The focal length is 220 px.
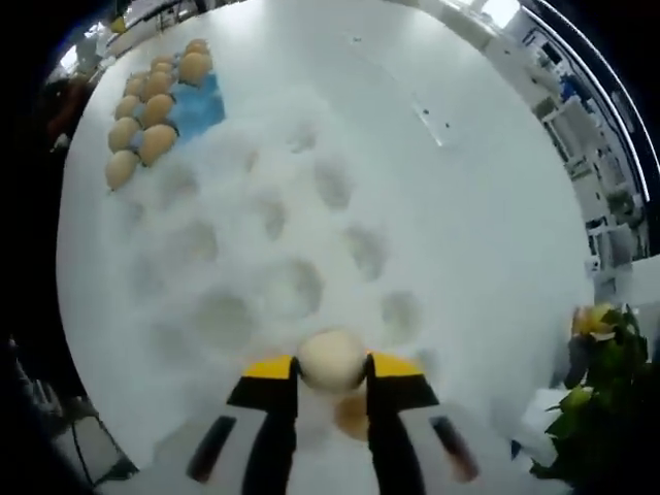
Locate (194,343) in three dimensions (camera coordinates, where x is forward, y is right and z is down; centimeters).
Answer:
(14.1, -11.3, 7.5)

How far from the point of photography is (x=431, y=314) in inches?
5.91

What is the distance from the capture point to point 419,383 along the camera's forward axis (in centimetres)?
7.4

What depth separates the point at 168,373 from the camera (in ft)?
0.445

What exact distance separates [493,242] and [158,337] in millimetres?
344

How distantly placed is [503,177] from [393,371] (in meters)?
0.284

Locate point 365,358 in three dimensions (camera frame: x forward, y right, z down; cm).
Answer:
(10.5, 1.8, 5.6)

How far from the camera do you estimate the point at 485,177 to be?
0.212 metres

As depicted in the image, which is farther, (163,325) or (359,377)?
(163,325)

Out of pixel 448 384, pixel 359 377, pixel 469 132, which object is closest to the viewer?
pixel 359 377

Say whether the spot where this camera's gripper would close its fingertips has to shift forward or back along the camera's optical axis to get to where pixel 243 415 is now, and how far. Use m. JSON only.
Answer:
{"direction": "back", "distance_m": 0.073}

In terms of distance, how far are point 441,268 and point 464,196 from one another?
0.099m

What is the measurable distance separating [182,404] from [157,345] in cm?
6.4

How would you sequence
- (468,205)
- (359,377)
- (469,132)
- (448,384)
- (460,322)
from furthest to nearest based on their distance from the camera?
(469,132), (468,205), (460,322), (448,384), (359,377)

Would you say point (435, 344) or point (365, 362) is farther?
point (435, 344)

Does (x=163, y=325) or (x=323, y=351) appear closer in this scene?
(x=323, y=351)

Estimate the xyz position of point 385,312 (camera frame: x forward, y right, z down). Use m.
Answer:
(0.156, 0.040, 0.045)

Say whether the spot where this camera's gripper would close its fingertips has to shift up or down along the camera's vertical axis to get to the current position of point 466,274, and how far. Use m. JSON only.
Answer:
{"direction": "up", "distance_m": 0.036}

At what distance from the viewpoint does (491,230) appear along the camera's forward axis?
17.7cm

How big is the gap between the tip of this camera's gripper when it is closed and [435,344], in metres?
0.068

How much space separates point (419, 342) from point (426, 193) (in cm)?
15.4

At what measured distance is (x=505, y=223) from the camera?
178mm

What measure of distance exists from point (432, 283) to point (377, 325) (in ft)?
0.187

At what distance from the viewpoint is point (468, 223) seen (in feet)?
0.605

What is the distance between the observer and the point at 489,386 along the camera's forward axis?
0.111m

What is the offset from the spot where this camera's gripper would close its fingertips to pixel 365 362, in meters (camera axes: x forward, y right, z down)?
(-0.025, 0.006, 0.002)

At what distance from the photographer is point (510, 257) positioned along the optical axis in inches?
6.27
